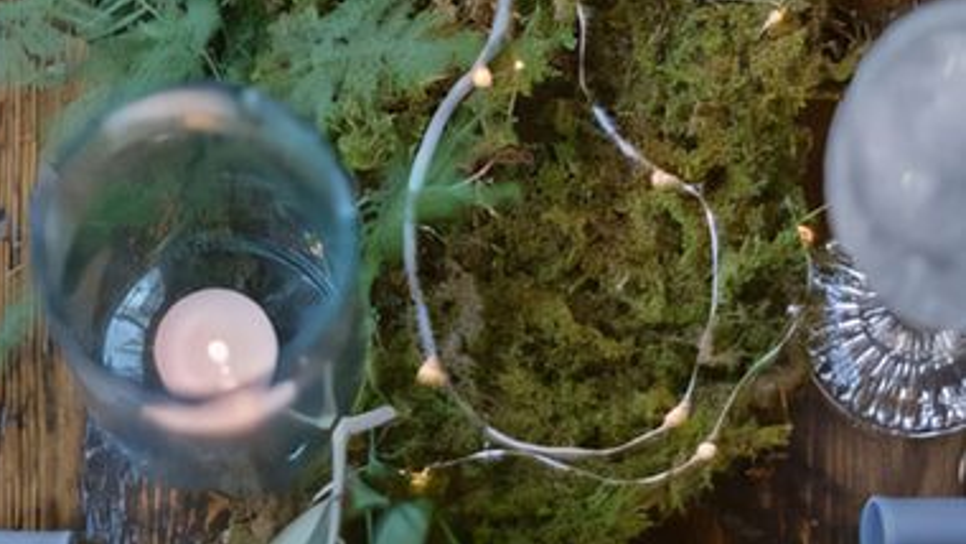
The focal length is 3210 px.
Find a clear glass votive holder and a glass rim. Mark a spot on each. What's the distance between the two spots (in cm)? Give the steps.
Clear glass votive holder: at (204, 283), depth ≈ 93.7 cm
Glass rim: at (319, 313), depth ≈ 83.7 cm
Offset in the image plane ≈ 3.5 cm
Depth offset = 93.7 − 83.7 = 10.0 cm
Total distance = √(offset in the image plane² + depth offset²) = √(3.5² + 10.0²) = 10.6 cm
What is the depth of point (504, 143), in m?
0.937
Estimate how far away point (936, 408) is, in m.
0.946
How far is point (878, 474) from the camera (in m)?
0.939
